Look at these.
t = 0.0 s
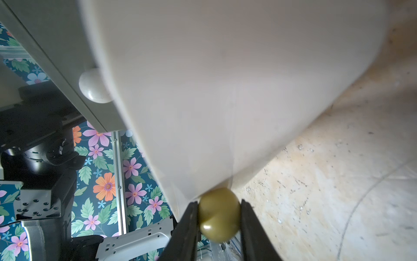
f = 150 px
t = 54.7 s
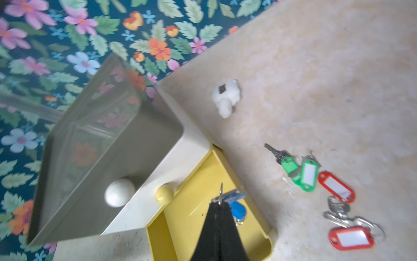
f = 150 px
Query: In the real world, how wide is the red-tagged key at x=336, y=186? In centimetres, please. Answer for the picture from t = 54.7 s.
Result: 2.3 cm
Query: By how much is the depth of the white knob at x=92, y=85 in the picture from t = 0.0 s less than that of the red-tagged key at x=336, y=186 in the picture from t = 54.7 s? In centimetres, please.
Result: 9.0 cm
